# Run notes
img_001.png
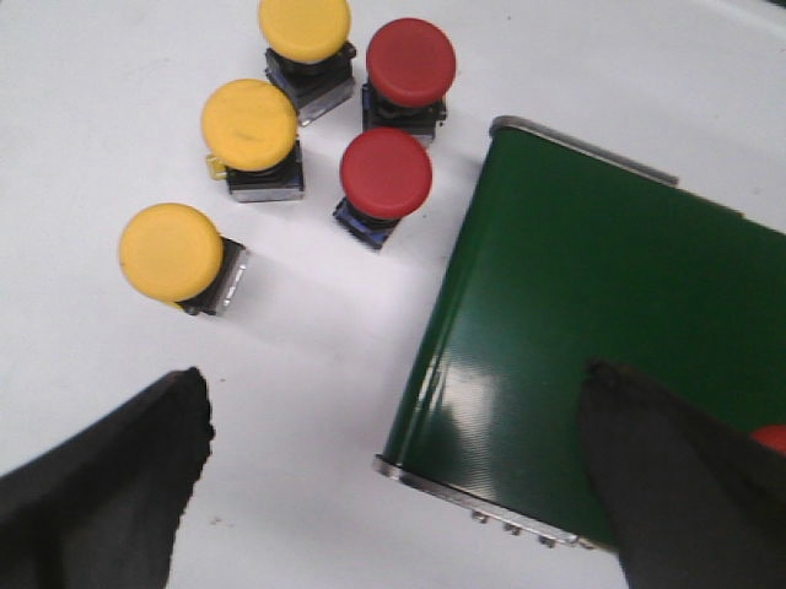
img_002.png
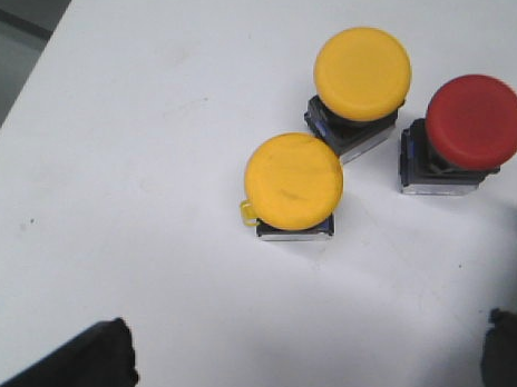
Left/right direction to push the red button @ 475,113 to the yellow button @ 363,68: left.
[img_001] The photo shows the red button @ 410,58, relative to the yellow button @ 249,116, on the right.
